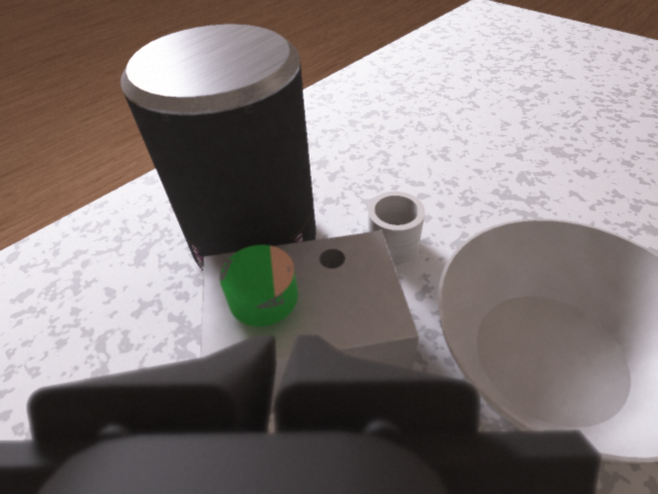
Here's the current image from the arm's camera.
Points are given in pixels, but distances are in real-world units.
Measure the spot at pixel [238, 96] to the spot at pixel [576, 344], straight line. around 0.183 metres
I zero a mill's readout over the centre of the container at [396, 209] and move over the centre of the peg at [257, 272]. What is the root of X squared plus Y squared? around 0.092 metres
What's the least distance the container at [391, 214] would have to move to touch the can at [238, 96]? around 0.030 metres
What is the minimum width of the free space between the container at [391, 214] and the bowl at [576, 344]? around 0.029 metres
